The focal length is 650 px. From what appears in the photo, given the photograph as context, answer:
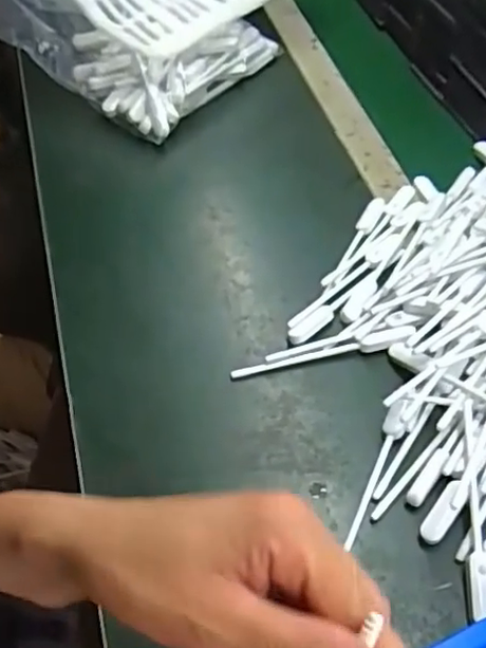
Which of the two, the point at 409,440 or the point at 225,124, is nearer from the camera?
the point at 409,440

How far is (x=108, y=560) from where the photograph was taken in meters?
0.221

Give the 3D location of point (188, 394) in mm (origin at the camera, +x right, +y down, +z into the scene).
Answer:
(-40, 54, 482)

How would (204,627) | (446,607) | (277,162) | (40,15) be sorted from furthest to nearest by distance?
1. (40,15)
2. (277,162)
3. (446,607)
4. (204,627)

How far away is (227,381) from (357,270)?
0.149 metres

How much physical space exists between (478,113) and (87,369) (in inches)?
18.16

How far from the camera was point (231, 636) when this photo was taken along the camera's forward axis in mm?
199

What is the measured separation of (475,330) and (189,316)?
220 mm

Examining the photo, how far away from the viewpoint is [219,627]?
0.658 ft

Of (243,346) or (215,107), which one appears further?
(215,107)

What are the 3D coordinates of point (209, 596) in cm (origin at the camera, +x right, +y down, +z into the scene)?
(-1.1, 9.1, 20.6)

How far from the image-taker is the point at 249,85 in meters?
0.752

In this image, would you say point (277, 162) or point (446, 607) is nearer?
point (446, 607)

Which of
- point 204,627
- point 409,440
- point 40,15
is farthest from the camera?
point 40,15

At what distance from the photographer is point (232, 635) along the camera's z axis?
0.199 metres

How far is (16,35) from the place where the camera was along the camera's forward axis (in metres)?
0.735

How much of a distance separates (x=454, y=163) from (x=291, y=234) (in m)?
0.216

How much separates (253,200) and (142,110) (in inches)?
6.18

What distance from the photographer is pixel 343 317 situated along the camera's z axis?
1.712ft

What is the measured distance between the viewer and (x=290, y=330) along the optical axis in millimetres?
504

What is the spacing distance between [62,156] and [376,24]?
16.79 inches

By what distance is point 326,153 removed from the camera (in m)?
0.661

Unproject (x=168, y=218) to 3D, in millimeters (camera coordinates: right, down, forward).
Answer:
(-67, -91, 607)
